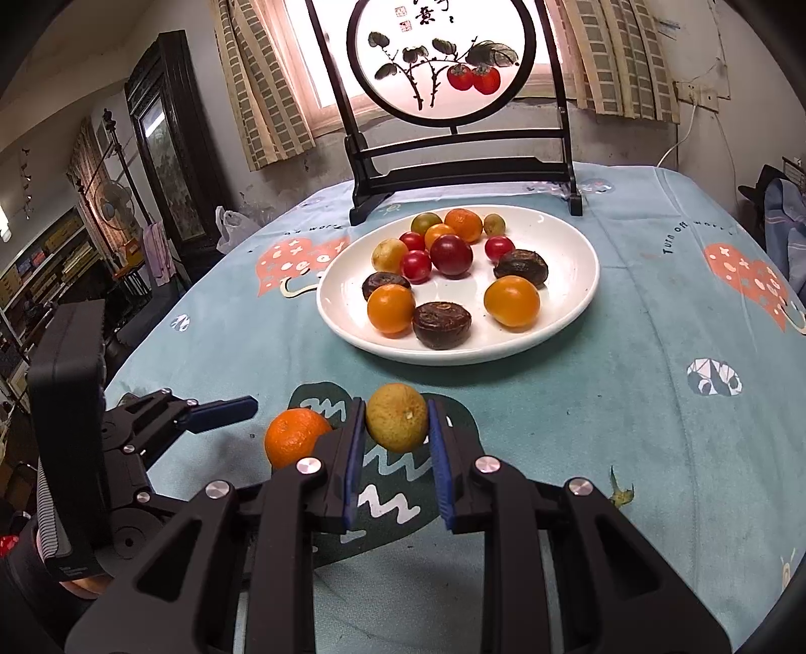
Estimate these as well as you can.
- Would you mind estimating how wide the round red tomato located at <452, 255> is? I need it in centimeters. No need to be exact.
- Around 4 centimeters across.
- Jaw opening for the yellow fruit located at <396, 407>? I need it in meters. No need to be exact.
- Maybe 0.02 meters.
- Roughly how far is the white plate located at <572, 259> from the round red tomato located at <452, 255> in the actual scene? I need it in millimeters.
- Straight line: 116 millimeters.
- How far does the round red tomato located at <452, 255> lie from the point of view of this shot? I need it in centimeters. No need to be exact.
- The depth is 27 centimeters.
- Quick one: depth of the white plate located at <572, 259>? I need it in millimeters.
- 252 millimeters, roughly.
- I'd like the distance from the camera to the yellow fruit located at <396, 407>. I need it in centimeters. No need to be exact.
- I'd say 11 centimeters.
